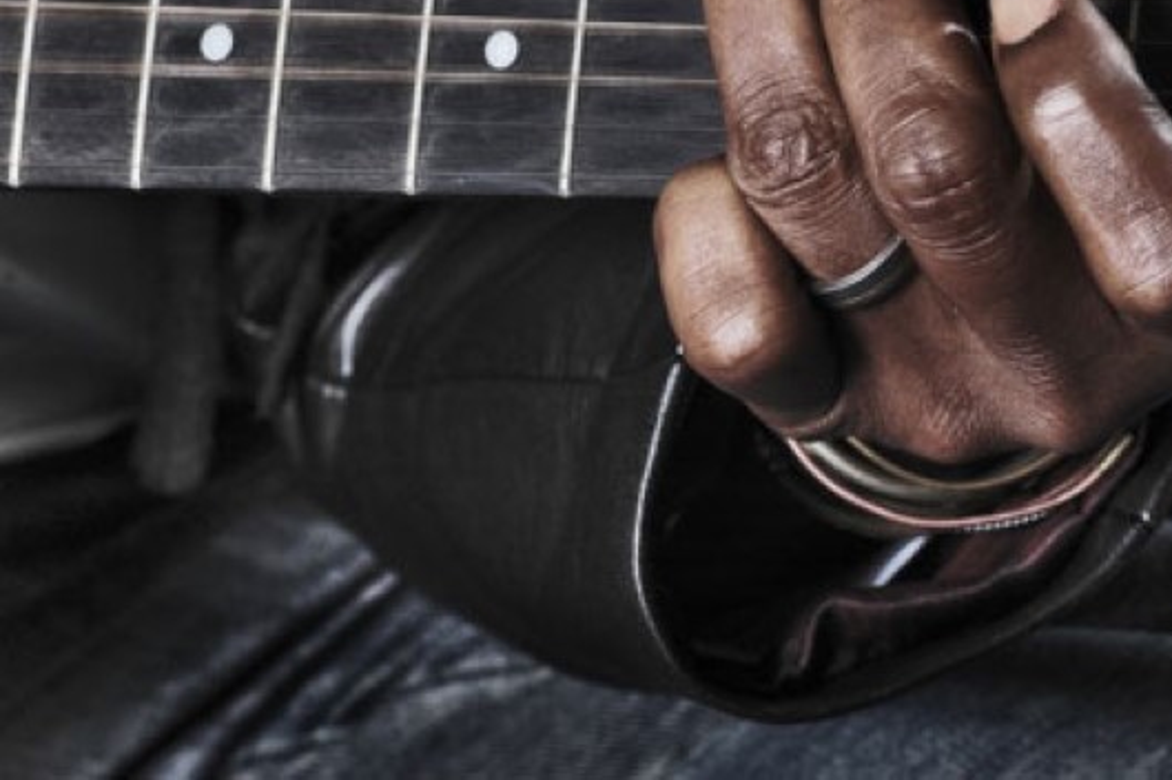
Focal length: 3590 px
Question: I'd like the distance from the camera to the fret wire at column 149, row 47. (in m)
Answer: 0.643 m

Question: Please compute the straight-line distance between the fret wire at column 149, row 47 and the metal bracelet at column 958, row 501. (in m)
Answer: 0.166 m

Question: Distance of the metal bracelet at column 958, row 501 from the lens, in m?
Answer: 0.633 m

